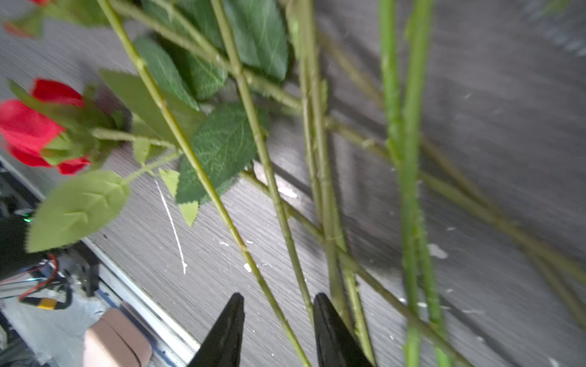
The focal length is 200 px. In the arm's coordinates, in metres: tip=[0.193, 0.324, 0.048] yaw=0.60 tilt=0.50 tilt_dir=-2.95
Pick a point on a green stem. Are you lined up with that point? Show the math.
Green stem: at (336, 287)
Going straight down, the gripper lands at: (304, 260)
Offset right in the image ~ 0.022 m
Offset up in the image ~ 0.001 m
Image right, in the arm's axes = (cos(yaw), sin(yaw)) = (cos(0.60), sin(0.60)) = (0.825, 0.565)
Image up, in the arm's axes = (-sin(yaw), cos(yaw)) = (-0.565, 0.825)
Move = offset right * image right + offset up * image up = 0.022 * (0.825, 0.565) + 0.001 * (-0.565, 0.825) = (0.018, 0.013) m
Goal = tip + move = (0.193, 0.324) + (0.018, 0.013) = (0.211, 0.337) m
Length of the move = sqrt(0.018**2 + 0.013**2) = 0.022 m
Lined up (within 0.02 m)? 0.022 >= 0.02, so no
